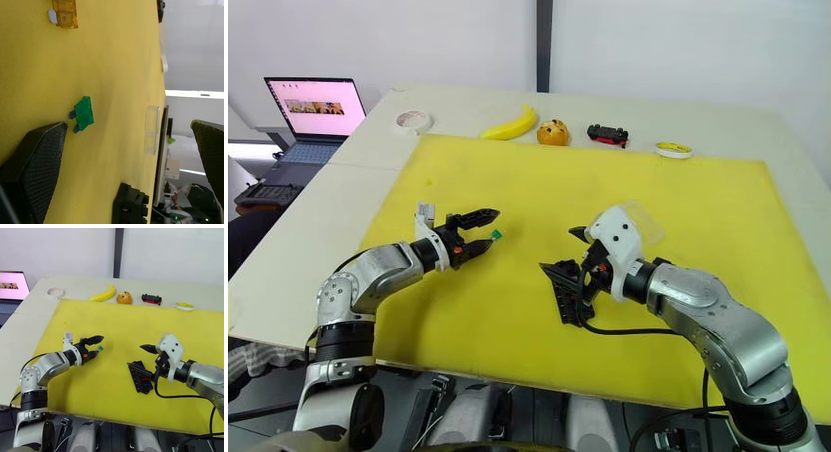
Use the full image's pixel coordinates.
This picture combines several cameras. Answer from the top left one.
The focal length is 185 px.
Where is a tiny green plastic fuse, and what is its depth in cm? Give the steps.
Location: (84, 113)
Edges: (78, 101), (83, 130)
Size in pixels = √((83 - 78)² + (130 - 101)²) = 29 px
Actual size ≈ 1.8 cm
Distance = focal length · actual size / size in pixels = 185 · 1.8 / 29 = 11.5 cm
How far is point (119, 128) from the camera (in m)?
0.193
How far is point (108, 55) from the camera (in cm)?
15.2
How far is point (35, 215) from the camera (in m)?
0.064
